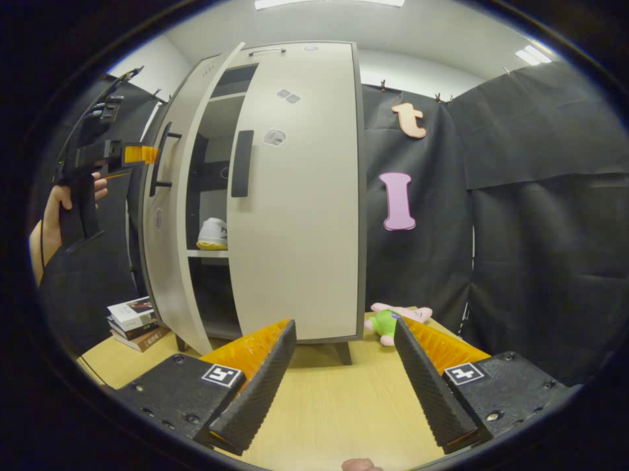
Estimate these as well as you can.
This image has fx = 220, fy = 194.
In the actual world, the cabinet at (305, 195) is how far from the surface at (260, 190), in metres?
0.083 metres

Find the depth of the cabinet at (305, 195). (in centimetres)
37.2 centimetres

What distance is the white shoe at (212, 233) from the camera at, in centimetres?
39.7 centimetres

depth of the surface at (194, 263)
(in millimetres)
607 millimetres

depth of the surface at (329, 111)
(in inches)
14.4 inches

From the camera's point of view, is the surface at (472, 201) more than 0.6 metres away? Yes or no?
yes

